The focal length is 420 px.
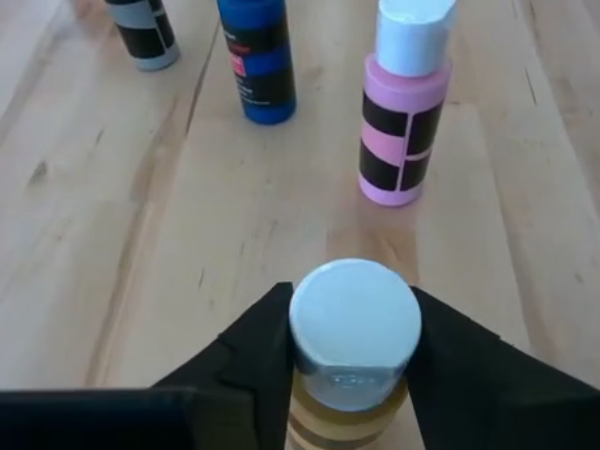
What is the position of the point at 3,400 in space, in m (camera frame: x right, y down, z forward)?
(-0.025, 0.015, 0.035)

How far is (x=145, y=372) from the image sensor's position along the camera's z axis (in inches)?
7.15

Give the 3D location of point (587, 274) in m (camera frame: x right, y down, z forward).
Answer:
(0.131, 0.022, 0.189)

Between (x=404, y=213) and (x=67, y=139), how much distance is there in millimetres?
210

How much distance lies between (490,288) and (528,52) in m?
0.18

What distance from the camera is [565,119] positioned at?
0.789 ft

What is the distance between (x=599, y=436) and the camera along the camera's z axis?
40 millimetres

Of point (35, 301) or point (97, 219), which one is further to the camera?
point (97, 219)

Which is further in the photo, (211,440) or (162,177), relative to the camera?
(162,177)

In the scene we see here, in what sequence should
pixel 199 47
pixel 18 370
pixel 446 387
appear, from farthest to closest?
pixel 199 47 → pixel 18 370 → pixel 446 387

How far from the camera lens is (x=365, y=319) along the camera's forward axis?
86 mm

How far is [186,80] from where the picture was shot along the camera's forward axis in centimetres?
28.6

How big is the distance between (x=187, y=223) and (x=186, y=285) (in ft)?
0.12

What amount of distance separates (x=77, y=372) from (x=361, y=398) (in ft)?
0.48

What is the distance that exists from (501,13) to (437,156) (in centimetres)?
14.8

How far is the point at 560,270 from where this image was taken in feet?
0.63

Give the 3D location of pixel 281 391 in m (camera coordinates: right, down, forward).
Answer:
(-0.004, 0.032, 0.082)

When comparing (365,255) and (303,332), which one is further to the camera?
(365,255)

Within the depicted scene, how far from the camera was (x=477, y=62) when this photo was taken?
27.4 centimetres

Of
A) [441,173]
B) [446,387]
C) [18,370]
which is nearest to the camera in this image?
[446,387]

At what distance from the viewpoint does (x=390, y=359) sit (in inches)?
3.21

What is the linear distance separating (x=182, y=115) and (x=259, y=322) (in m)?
0.22

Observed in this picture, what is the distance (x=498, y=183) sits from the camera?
0.22 metres
